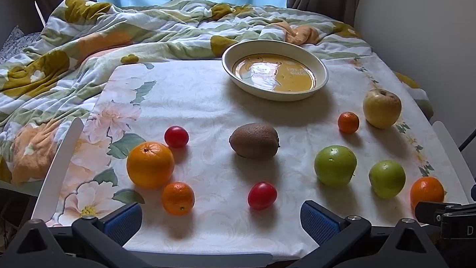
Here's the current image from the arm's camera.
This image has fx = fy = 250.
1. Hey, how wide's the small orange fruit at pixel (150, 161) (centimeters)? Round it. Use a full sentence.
In reality, the small orange fruit at pixel (150, 161) is 5 centimeters wide.
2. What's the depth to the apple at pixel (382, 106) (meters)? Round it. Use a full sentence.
The camera sees the apple at pixel (382, 106) at a depth of 0.33 meters.
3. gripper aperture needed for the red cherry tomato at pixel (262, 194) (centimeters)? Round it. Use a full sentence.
Edge to edge, the red cherry tomato at pixel (262, 194) spans 3 centimeters.
